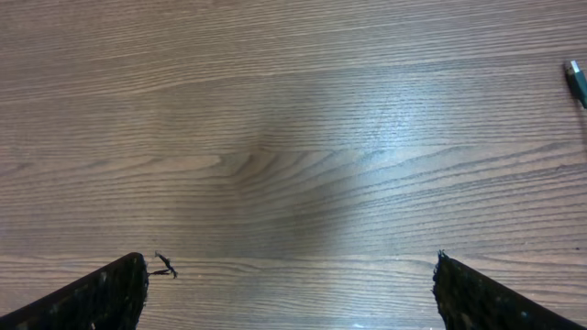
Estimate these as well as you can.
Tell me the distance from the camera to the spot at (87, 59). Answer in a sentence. In this image, the depth of the spot at (87, 59) is roughly 0.366 m.
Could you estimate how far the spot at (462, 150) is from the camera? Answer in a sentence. The image puts the spot at (462, 150) at a depth of 0.320 m.
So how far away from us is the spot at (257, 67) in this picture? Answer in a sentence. The spot at (257, 67) appears at a camera distance of 0.342 m.
